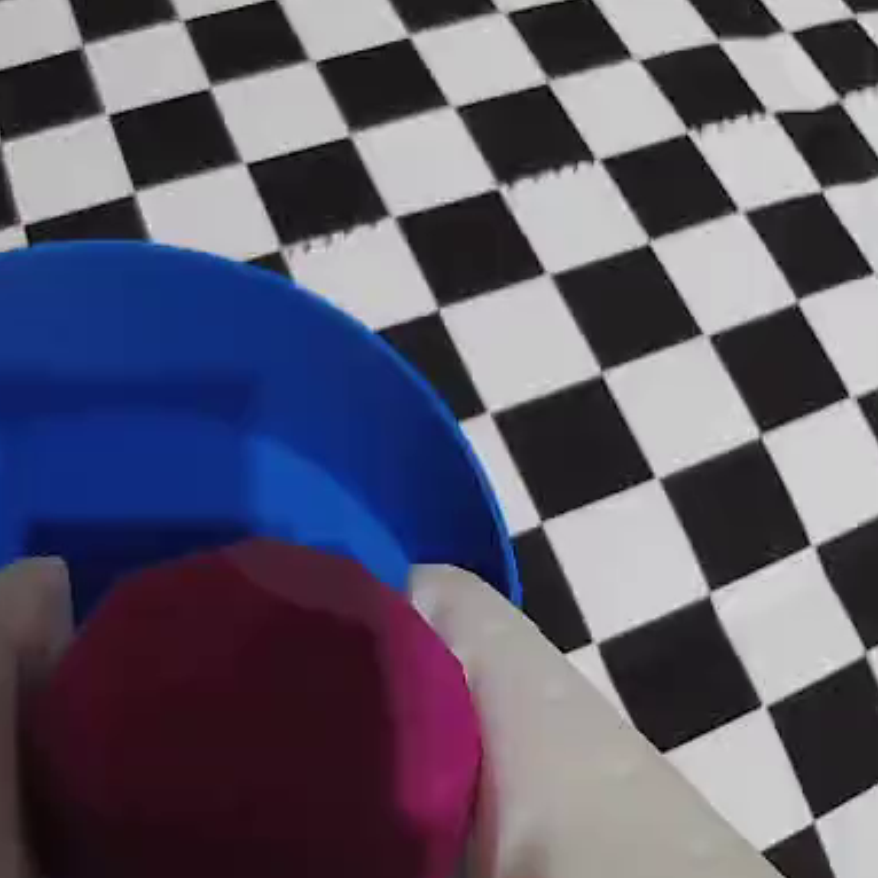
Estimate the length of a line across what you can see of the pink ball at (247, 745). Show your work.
Physical span: about 3.3 cm
Edge pixels: (30, 745), (480, 745)
Span in the image = 480 - 30 = 450 px
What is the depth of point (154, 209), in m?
0.22
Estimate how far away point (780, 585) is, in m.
0.18
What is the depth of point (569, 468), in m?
0.19
